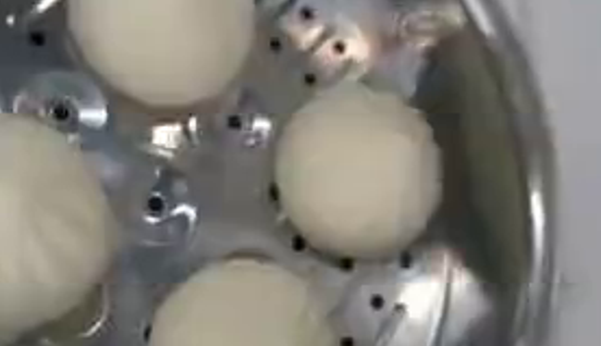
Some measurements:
distance from pixel x=336, y=209 to the baozi located at x=160, y=7 (cm): 10
farther item, pixel x=253, y=85 vs pixel x=541, y=279: pixel x=253, y=85
